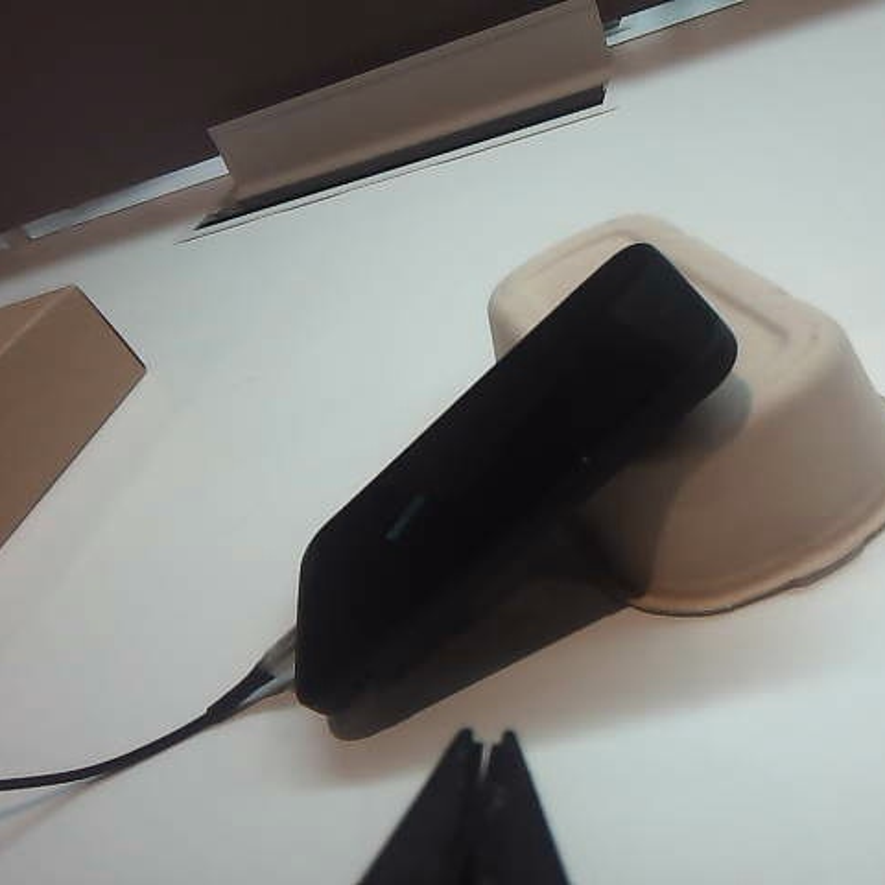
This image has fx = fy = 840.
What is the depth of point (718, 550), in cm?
23.7
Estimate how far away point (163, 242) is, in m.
0.748
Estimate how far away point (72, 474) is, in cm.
45.9
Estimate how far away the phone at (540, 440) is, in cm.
25.2
